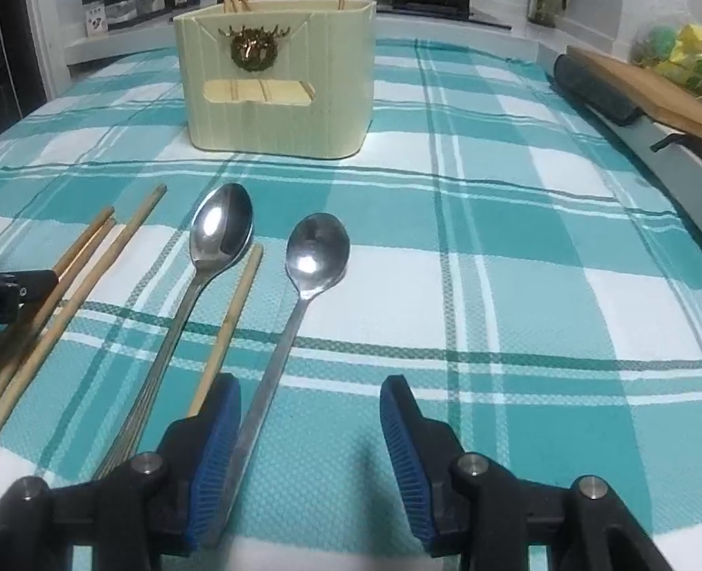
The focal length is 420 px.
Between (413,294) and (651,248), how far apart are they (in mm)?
212

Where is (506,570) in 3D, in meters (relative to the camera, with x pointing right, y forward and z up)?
(0.027, 0.053, -0.046)

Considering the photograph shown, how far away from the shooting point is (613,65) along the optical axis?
17.83 inches

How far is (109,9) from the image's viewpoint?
70.2 centimetres

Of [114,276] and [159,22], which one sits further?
[159,22]

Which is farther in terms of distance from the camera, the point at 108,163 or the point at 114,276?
the point at 108,163

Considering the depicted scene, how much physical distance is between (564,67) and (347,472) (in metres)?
0.644

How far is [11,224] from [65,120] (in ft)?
0.853

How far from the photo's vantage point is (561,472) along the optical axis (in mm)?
147

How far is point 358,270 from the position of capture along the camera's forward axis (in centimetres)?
23.3

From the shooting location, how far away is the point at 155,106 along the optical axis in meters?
0.435

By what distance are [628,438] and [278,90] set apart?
32.2 cm

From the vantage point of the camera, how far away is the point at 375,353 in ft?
0.633

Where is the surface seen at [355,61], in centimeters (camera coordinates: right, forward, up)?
(0.6, 28.4, 17.0)

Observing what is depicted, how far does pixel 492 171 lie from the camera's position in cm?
32.8

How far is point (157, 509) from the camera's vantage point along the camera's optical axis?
0.066 m

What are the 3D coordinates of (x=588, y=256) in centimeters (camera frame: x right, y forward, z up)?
(16.4, 25.2, 1.9)

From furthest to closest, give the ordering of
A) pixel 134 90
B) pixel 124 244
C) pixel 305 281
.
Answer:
1. pixel 134 90
2. pixel 124 244
3. pixel 305 281

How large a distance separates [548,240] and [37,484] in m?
0.293

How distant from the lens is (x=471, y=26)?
664 mm

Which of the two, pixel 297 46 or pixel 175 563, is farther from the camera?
pixel 297 46

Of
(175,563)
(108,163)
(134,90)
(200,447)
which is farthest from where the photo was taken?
(134,90)

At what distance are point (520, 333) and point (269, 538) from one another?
0.502 ft
